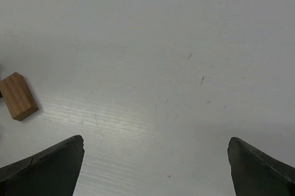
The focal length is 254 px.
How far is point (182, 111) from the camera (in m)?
0.30
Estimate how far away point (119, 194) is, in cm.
29.1
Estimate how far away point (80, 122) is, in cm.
32.0
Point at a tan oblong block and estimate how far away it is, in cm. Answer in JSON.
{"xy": [17, 95], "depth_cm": 32.5}
